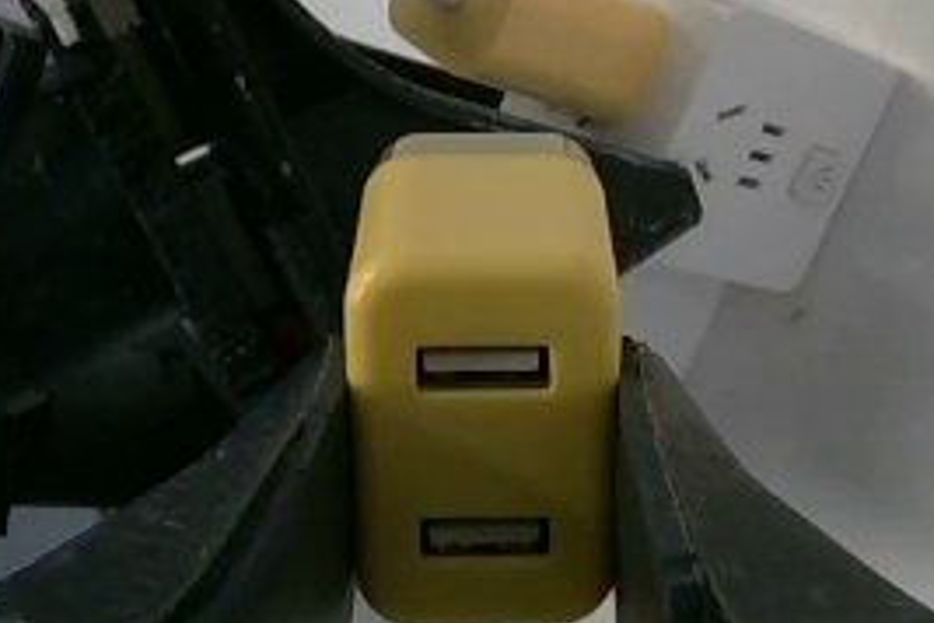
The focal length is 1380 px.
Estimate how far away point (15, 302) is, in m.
0.24
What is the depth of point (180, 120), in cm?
22.5
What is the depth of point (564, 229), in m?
0.13
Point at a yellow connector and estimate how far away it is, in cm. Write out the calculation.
Location: (484, 285)
Endpoints: (351, 379), (617, 379)
Span in pixels = 617 − 351 = 266 px
Real span ≈ 2.5 cm
Depth = focal length × real span / span in pixels = 1380 × 2.5 / 266 = 13.0 cm
